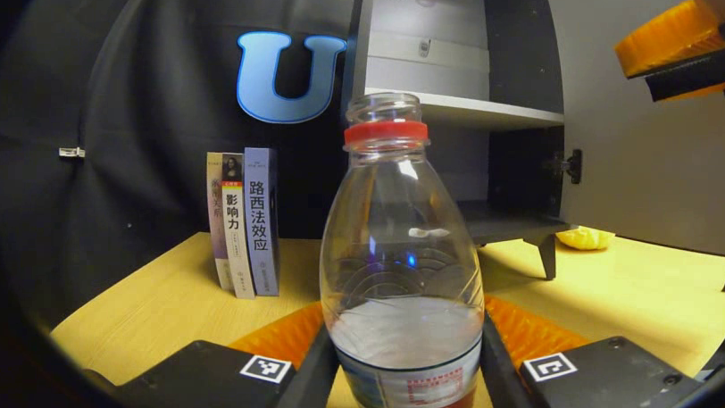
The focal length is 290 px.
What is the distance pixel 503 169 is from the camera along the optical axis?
0.599 m

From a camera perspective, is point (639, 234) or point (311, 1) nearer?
point (639, 234)

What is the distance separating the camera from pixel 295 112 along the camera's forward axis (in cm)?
72.5

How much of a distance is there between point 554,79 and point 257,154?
532mm

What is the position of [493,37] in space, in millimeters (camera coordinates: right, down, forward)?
(333, -488, 569)

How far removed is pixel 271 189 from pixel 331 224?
377 mm

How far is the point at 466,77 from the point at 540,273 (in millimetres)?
565

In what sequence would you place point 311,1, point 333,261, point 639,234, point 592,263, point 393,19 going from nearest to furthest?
point 333,261 → point 639,234 → point 592,263 → point 393,19 → point 311,1

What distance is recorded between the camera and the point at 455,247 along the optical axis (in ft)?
0.297

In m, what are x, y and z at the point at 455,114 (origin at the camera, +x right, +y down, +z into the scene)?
(0.145, -0.158, 0.410)

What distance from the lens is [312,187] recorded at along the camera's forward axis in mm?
779

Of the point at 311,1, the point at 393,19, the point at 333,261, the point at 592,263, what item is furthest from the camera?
the point at 311,1

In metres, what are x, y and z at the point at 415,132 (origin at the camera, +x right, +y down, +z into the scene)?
(0.018, -0.028, 0.096)

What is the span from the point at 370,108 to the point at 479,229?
0.382 m

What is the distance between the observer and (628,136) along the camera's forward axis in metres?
0.256

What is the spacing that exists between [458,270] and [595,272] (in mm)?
596

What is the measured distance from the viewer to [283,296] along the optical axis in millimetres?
454

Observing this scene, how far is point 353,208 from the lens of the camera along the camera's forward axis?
0.098 metres

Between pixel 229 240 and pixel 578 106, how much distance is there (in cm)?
60.3

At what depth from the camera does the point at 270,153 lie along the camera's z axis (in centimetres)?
41.3

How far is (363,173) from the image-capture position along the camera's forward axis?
9.9cm

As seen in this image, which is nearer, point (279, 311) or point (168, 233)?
point (279, 311)

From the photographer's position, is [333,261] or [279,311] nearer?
[333,261]
